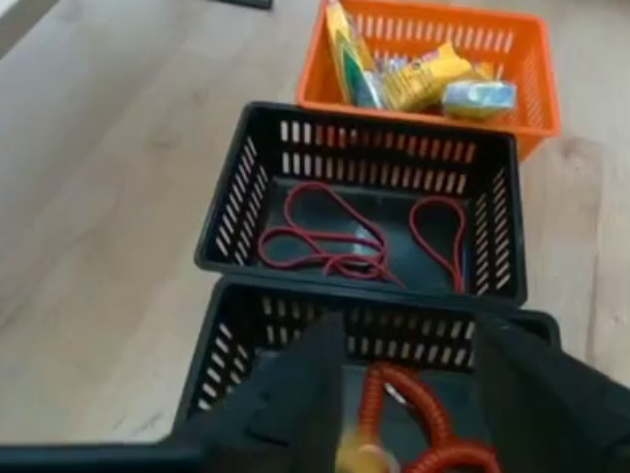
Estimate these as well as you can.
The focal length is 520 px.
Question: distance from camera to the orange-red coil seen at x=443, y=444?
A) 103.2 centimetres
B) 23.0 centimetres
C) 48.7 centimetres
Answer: B

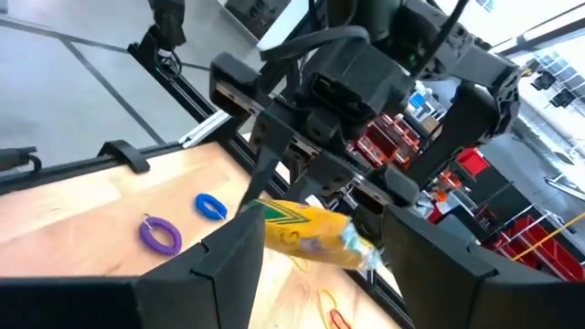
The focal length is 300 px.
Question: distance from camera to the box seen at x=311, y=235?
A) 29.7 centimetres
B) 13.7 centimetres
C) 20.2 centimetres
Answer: B

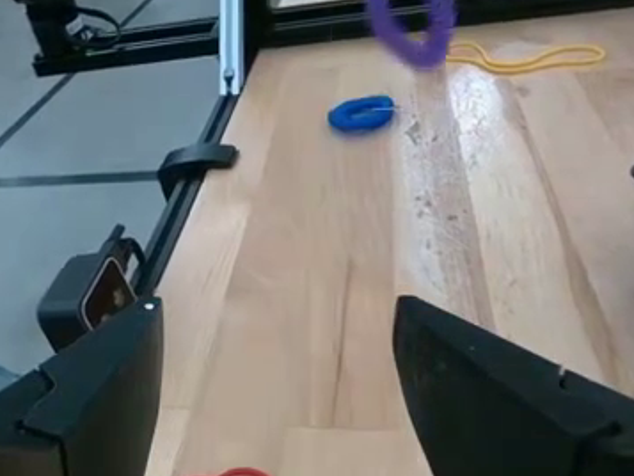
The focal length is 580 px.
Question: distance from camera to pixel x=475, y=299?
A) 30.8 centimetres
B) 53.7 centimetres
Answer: A

